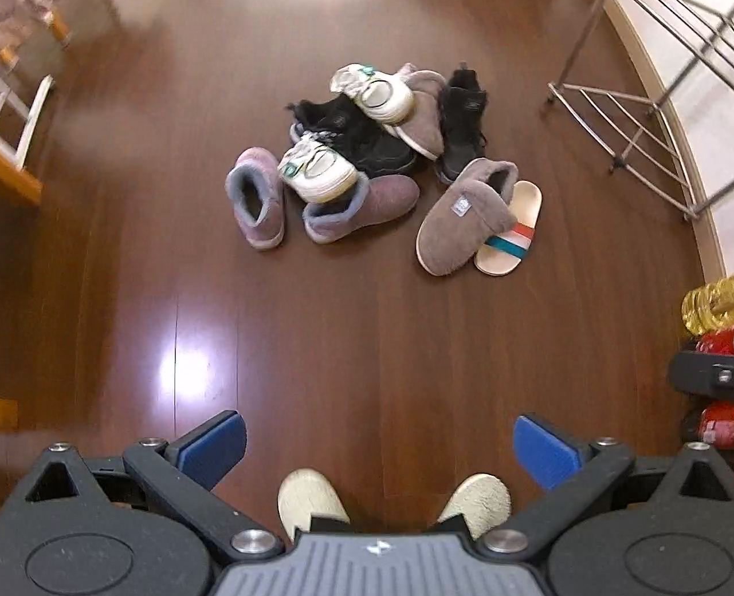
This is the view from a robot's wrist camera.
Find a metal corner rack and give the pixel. (662,109)
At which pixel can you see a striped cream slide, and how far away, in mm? (510,229), 806 mm
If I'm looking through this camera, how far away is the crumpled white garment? crumpled white garment not visible
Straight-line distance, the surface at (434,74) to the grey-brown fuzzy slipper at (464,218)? about 333 mm
